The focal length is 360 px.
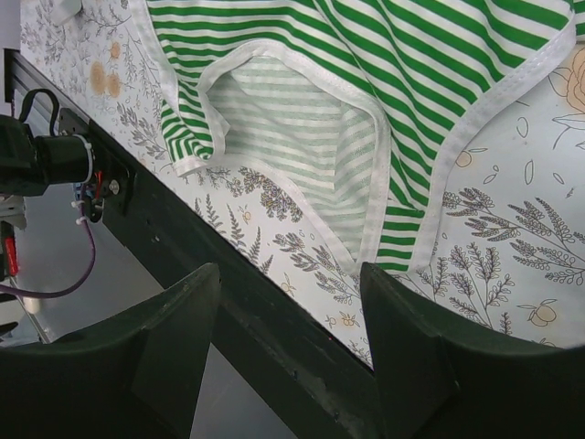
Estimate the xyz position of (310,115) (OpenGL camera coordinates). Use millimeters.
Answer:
(12, 76, -252)

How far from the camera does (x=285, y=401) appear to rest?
345mm

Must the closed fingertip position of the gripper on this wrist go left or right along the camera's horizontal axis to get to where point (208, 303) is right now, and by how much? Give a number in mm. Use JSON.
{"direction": "left", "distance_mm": 29}

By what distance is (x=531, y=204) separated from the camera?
0.642 ft

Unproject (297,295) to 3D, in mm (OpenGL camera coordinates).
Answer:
(4, -62, -311)

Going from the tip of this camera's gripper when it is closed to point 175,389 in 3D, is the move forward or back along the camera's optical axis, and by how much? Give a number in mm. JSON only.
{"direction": "back", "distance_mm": 56}

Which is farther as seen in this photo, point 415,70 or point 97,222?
point 97,222

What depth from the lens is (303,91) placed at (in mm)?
246

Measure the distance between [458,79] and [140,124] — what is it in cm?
34.6

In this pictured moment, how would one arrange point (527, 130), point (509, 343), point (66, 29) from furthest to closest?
1. point (66, 29)
2. point (527, 130)
3. point (509, 343)

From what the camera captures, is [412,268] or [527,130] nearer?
[527,130]

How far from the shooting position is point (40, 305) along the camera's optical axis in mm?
760

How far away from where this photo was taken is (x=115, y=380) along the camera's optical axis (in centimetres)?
6.3

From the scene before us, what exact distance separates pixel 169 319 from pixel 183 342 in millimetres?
14

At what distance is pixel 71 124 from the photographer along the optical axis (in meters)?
0.51

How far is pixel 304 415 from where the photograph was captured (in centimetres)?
33.2

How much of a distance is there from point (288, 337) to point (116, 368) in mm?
278

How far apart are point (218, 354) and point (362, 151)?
0.29 metres

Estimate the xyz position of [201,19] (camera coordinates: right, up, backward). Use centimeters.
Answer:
(-6.4, 14.3, -25.0)

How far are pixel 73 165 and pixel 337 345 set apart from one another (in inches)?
15.47

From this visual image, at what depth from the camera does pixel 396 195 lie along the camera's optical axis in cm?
22.2

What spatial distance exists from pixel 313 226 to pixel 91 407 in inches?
9.32

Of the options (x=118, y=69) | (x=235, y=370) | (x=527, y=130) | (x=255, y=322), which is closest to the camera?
(x=527, y=130)

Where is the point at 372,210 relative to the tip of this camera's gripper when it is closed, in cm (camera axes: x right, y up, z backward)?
(5.2, 2.7, -7.7)

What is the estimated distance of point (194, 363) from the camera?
11.1cm

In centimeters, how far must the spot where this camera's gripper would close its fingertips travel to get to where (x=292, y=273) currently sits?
16.3

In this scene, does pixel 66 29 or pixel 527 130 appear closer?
pixel 527 130
